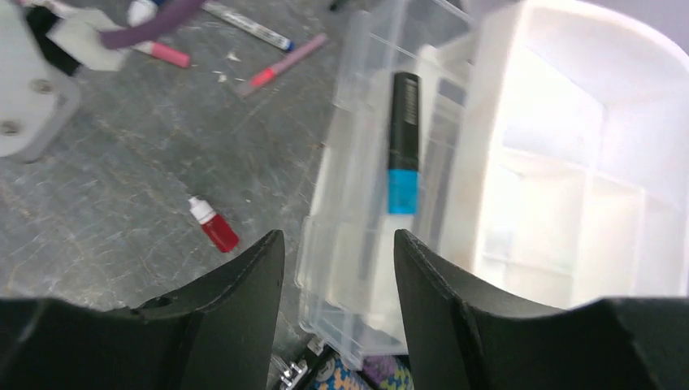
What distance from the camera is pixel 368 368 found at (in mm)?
379

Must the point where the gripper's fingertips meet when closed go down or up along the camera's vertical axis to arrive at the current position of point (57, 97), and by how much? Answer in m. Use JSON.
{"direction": "up", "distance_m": 0.057}

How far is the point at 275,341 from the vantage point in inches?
14.59

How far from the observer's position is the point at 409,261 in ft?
0.372

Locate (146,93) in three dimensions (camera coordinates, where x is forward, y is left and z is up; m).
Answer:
(0.309, 0.174, 0.091)

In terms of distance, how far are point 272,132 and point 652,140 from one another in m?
0.326

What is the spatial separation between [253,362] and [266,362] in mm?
17

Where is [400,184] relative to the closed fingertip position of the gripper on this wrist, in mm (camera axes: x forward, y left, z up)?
(106, -44, 25)

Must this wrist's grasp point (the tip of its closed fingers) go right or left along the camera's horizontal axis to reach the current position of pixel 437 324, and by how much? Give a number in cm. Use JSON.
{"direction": "right", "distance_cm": 2.4}

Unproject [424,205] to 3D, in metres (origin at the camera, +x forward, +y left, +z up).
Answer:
(0.287, -0.067, -0.007)

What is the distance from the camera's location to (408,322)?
0.117 m

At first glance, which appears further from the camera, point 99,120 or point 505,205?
point 99,120

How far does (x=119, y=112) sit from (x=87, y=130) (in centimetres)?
2.9

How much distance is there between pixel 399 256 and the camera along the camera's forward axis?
0.434ft

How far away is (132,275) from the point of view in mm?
305

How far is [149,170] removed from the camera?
1.022 feet

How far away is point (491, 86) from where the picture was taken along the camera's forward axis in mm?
212

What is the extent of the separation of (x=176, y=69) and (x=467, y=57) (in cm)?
25.6

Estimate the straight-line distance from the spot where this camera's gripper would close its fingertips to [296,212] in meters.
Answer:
0.236

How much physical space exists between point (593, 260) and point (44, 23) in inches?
12.76

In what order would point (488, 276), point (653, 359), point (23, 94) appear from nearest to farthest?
point (653, 359)
point (23, 94)
point (488, 276)

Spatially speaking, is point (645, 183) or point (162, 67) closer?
point (645, 183)

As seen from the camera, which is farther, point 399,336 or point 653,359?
point 399,336

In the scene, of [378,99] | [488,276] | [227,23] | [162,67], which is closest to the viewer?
[488,276]

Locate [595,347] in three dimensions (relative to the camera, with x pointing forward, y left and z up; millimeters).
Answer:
(36, -26, -16)

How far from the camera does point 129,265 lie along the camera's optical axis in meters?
0.304

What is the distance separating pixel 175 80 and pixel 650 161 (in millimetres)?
397
